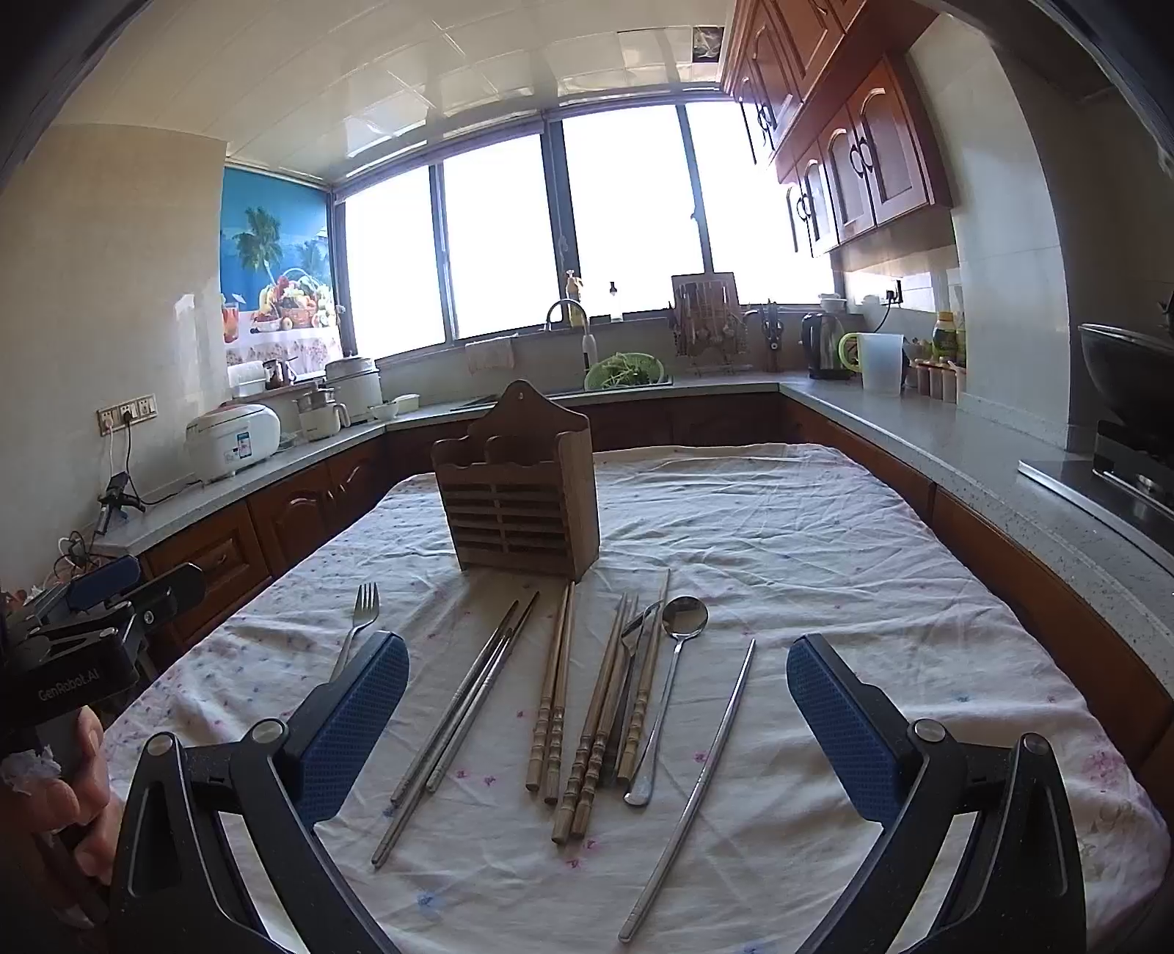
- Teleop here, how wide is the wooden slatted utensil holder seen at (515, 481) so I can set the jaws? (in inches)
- 6.2 in.
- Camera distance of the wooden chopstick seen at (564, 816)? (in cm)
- 18.3 cm.
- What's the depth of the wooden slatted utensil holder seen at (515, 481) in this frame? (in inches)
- 16.0 in.
